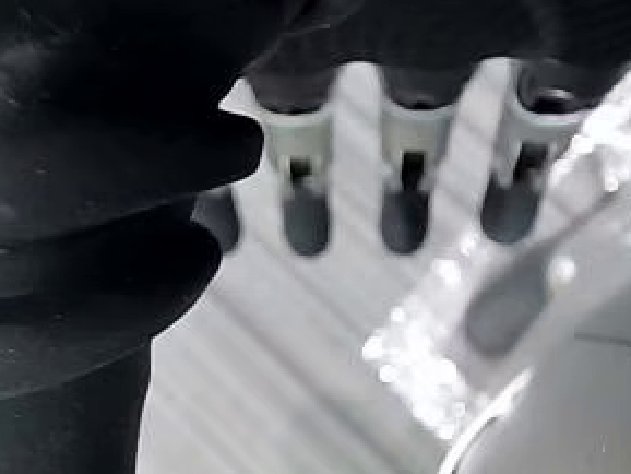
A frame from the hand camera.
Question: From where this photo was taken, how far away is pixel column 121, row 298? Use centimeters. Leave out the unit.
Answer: 7

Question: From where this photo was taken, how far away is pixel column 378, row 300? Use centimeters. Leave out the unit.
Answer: 59

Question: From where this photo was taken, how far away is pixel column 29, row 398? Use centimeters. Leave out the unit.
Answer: 6

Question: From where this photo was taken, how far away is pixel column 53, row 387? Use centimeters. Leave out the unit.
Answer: 7

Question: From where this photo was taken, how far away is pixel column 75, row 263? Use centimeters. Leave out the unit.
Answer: 6

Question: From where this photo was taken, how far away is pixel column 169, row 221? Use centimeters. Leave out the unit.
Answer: 7

